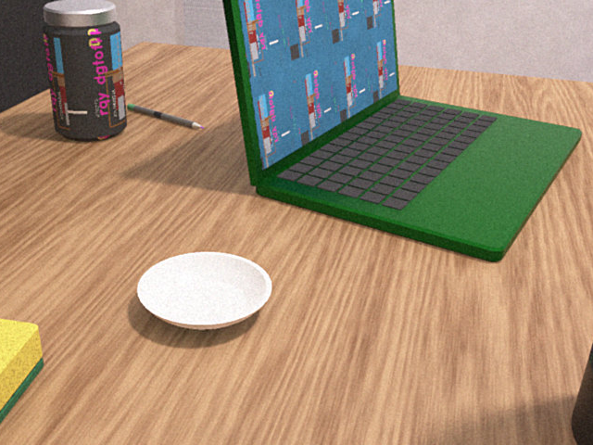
Roughly how much farther back than the bowl at (204, 289) is the jar at (84, 69) (cm)? 19.3 cm
The point at (20, 303) nearer to the lens than the point at (507, 129)? (Y/N) Y
From the camera, how far is the pen at (163, 116) (cm)? 73.3 cm
Let me know the depth of the laptop at (376, 137). [cm] 67.7 cm
how about the point at (359, 85), is it farther than 60 cm from the camera
(Y/N) Y
Can you tell me whether the point at (185, 313) or the point at (580, 142) is closer to the camera? the point at (185, 313)
Camera distance of the point at (296, 160) (cm)? 62.0 cm
